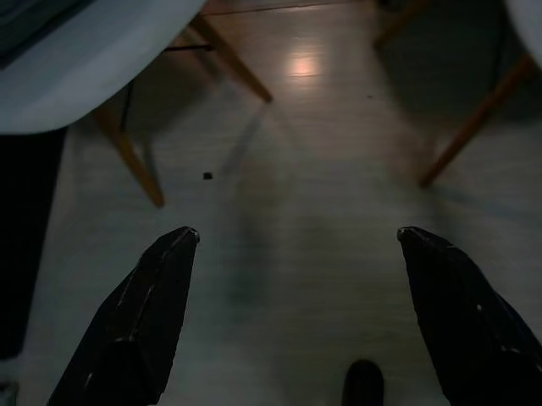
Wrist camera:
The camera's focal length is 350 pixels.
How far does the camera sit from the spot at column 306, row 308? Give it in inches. It's 30.7 inches away.
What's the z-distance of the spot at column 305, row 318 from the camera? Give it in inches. Its depth is about 30.5 inches.
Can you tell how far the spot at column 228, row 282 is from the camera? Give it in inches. About 31.3 inches from the camera.
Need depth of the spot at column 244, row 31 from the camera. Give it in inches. Its depth is about 35.7 inches.
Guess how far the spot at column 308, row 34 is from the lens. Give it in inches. That's 35.2 inches.
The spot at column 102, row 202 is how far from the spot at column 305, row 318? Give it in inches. Roughly 21.9 inches in a straight line.
